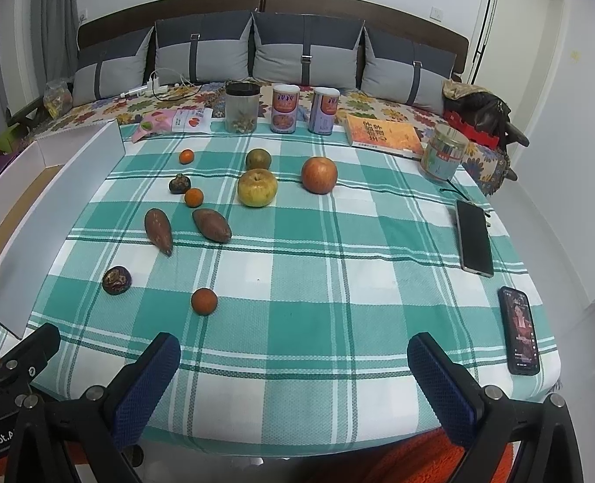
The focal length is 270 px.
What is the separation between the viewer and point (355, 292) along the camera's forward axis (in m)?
0.349

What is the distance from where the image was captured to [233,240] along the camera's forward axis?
1.272ft

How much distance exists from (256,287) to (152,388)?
262 millimetres

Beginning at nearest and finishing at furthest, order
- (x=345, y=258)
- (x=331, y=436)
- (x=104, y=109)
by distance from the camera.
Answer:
(x=331, y=436)
(x=345, y=258)
(x=104, y=109)

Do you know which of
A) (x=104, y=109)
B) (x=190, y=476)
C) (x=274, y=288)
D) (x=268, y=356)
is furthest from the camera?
(x=104, y=109)

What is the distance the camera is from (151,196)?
0.437m

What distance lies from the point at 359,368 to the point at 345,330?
5.2 centimetres

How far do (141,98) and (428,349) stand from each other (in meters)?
1.486

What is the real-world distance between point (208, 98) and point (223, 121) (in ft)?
1.630

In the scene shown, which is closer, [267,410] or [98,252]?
[267,410]

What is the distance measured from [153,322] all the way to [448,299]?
0.411 m

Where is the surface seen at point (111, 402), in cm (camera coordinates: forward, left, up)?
(5.4, 5.5, -4.7)

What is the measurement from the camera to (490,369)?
27.5 centimetres

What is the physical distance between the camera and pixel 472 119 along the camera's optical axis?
3.536ft

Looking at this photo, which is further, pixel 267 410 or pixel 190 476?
pixel 190 476

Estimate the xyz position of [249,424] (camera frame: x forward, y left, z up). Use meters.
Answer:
(0.224, 0.048, -0.185)

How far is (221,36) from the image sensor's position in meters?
1.052

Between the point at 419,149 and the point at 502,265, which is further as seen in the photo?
the point at 419,149

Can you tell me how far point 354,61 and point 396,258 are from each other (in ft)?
4.258

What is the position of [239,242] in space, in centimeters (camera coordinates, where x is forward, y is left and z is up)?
(38.6, 8.4, -0.1)

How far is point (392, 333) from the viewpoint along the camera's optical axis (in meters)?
0.311

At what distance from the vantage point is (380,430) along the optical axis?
230 millimetres

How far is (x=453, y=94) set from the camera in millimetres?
1151
